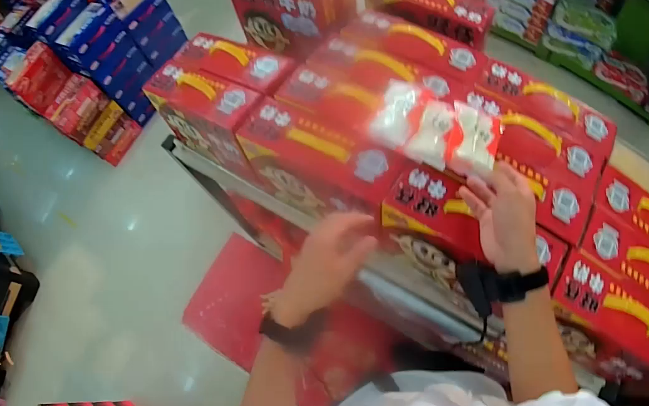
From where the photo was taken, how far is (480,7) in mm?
693

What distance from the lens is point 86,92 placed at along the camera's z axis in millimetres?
1577

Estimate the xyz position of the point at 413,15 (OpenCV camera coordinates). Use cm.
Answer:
(17.4, -40.1, 72.9)

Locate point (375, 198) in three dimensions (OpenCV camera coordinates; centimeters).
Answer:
(7.3, -0.6, 55.6)

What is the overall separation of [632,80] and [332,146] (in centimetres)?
193.4

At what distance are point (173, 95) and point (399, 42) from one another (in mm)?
433

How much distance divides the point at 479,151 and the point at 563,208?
16.1cm

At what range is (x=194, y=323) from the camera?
5.305 ft

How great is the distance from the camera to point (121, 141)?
1936 millimetres

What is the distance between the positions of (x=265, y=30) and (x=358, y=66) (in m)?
0.349

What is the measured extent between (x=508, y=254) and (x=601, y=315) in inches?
8.89

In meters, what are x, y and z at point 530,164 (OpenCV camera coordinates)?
(0.318, -0.070, 0.541)

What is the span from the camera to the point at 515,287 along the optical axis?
14.72 inches

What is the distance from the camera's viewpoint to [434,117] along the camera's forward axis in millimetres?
549

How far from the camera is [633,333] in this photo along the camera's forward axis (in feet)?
1.340

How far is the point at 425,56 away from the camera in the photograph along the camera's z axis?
64.8 centimetres

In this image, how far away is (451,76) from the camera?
62.7 cm

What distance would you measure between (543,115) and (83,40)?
1.792 m
